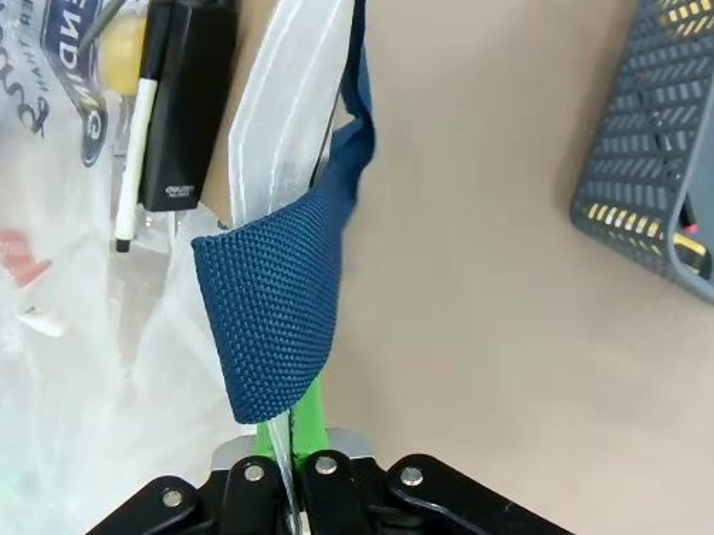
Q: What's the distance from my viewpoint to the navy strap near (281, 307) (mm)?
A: About 100 mm.
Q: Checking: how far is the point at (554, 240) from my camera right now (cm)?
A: About 36.9 cm.
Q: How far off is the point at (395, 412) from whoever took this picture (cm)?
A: About 38.6 cm.
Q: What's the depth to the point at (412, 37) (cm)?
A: About 34.0 cm.
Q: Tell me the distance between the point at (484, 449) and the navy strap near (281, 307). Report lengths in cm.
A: About 35.0 cm.
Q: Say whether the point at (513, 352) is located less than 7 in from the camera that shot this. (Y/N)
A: N.
